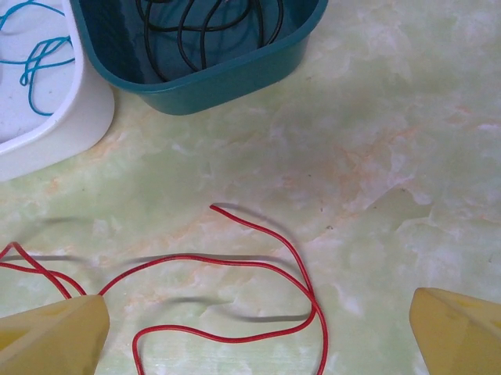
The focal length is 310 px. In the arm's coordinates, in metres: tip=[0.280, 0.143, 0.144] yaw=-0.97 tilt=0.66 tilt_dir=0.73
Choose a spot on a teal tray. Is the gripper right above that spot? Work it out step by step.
Teal tray: pixel (227, 79)
Spot straight below the gripper: (276, 277)
Offset right in the image ≈ -0.024 m
Offset up in the image ≈ 0.129 m
Image right, in the arm's axes = (cos(yaw), sin(yaw)) = (cos(-0.97), sin(-0.97)) = (0.565, -0.825)
Image up, in the arm's axes = (-sin(yaw), cos(yaw)) = (0.825, 0.565)
Move = offset right × image right + offset up × image up = -0.024 × (0.565, -0.825) + 0.129 × (0.825, 0.565) = (0.093, 0.093) m
New position = tip + move = (0.280, 0.143) + (0.093, 0.093) = (0.373, 0.236) m
Distance to move = √(0.093² + 0.093²) = 0.132 m
Lined up (within 0.02 m)? 0.132 ≥ 0.02, so no
